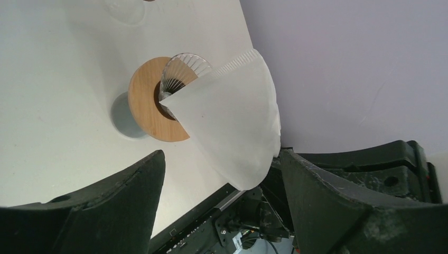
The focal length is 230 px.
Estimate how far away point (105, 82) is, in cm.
39.2
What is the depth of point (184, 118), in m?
0.179
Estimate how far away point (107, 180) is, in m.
0.096
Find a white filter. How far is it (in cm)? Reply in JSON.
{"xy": [223, 108], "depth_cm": 16.5}
